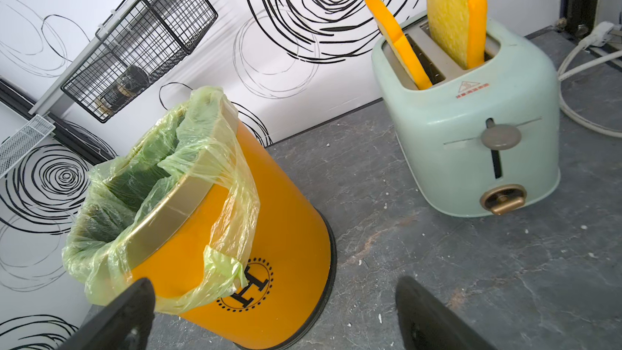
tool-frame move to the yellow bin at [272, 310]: 0.6 centimeters to the left; 20.6 centimeters down; 12.0 centimeters forward
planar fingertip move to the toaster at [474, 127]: 17.3 centimeters to the right; 0.5 centimeters up
